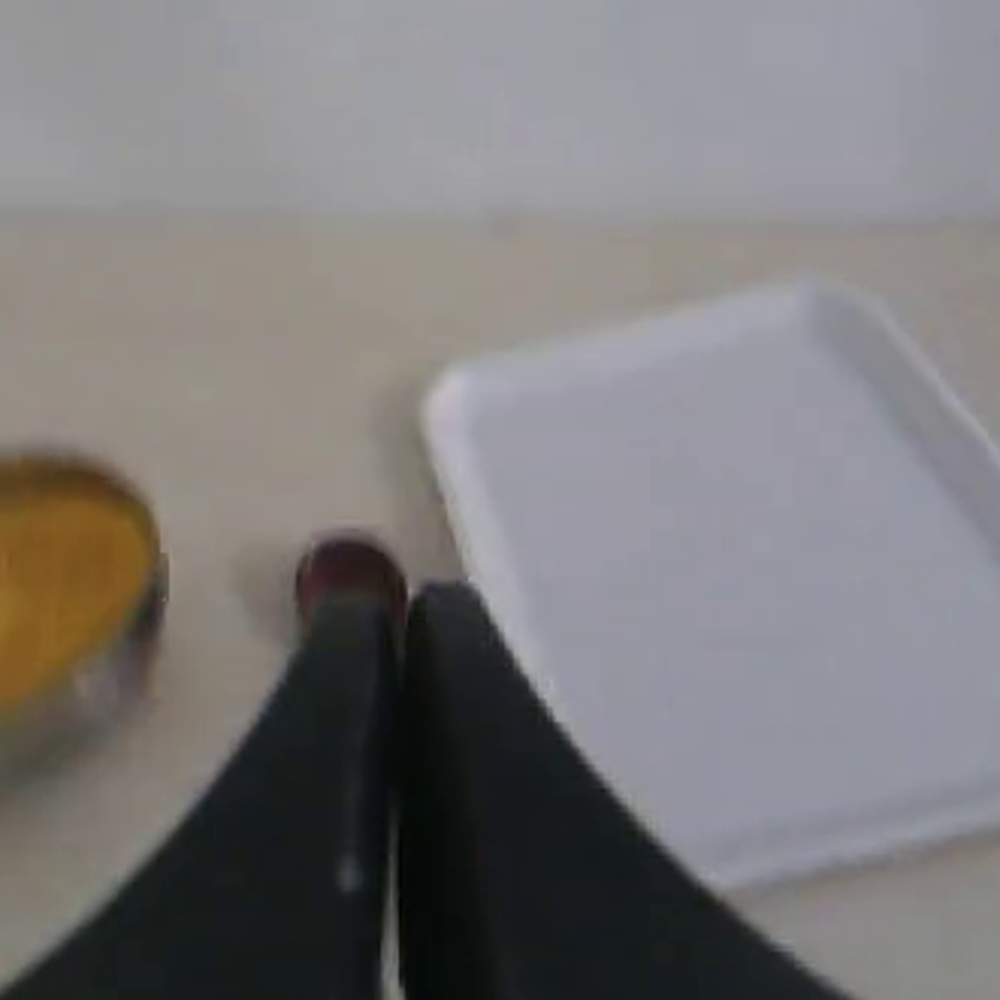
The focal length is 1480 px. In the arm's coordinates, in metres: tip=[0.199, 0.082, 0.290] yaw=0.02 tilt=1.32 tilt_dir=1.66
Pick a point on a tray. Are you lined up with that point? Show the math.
Tray: pixel (759, 557)
Going straight down, the gripper lands: below the image
Error right in the image ≈ 0.063 m
Error up in the image ≈ 0.305 m
Image right, in the arm's axes = (cos(yaw), sin(yaw)) = (cos(0.02), sin(0.02)) = (1.000, 0.020)
Image up, in the arm's axes = (-sin(yaw), cos(yaw)) = (-0.020, 1.000)
Move = error right * image right + error up * image up = 0.063 * (1.000, 0.020) + 0.305 * (-0.020, 1.000) = (0.057, 0.306) m
New position = tip + move = (0.199, 0.082) + (0.057, 0.306) = (0.256, 0.388) m
Length of the move = sqrt(0.057^2 + 0.306^2) = 0.311 m
Lined up (within 0.02 m)? 0.311 >= 0.02, so no
